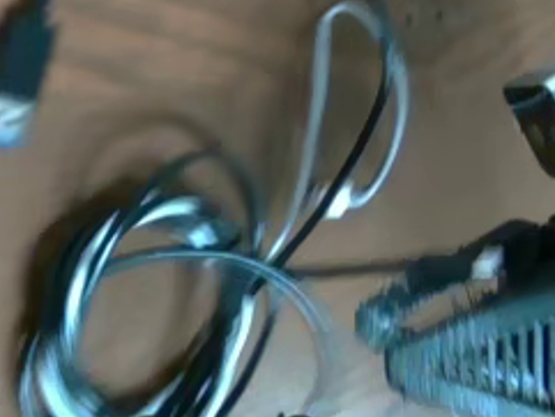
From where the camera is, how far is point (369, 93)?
1.303ft

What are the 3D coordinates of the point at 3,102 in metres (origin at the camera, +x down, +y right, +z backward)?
(-0.032, -0.084, -0.222)

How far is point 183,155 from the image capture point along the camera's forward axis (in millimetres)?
289

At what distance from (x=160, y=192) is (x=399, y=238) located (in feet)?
0.652

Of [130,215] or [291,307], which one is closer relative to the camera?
[130,215]

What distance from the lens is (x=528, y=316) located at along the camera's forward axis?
233 mm

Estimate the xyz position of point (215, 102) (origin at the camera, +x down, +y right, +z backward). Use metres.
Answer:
(-0.043, -0.026, -0.301)

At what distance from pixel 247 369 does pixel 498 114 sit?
0.303 meters

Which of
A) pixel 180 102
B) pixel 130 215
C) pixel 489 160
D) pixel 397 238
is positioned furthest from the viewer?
pixel 489 160

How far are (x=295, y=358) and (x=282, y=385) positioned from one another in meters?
0.015

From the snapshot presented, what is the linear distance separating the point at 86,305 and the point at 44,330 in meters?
0.017

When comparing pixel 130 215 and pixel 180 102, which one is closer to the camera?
pixel 130 215

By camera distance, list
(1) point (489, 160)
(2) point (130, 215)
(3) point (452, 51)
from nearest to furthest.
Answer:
(2) point (130, 215) < (3) point (452, 51) < (1) point (489, 160)

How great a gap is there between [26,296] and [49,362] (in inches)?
0.91

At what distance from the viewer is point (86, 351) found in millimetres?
259

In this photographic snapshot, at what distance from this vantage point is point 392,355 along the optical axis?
0.244 metres

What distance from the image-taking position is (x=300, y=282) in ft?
1.185

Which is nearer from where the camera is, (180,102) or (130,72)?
(130,72)

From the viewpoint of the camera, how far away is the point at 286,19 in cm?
33.4

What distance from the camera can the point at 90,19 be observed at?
0.247 m

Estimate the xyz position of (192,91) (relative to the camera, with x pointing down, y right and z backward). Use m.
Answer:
(-0.046, -0.034, -0.290)

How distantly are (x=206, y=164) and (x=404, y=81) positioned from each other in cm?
16.8

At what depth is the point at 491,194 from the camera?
54.8 centimetres
